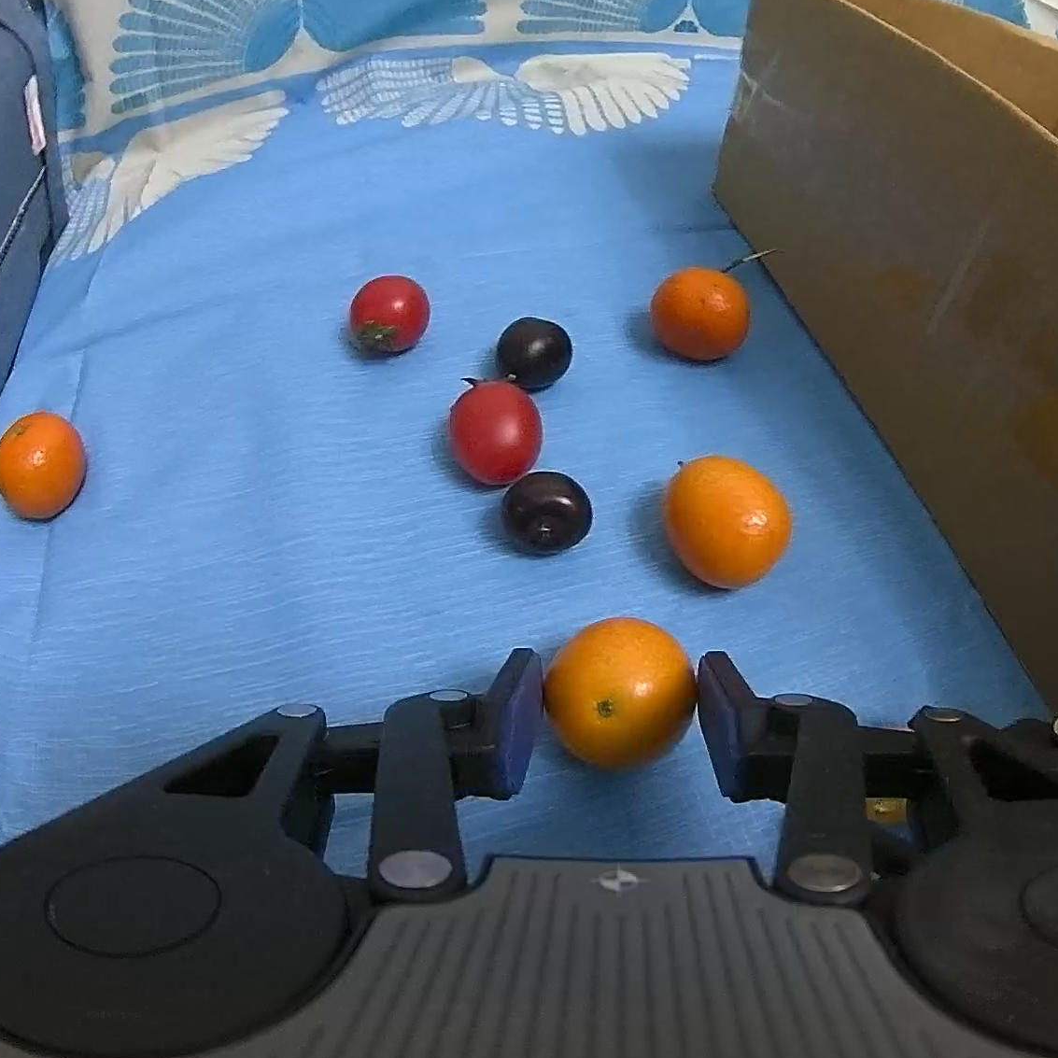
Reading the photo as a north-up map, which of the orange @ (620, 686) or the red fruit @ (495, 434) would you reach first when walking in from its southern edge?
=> the orange
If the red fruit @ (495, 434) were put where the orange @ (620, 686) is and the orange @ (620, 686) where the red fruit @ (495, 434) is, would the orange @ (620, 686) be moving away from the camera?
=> yes
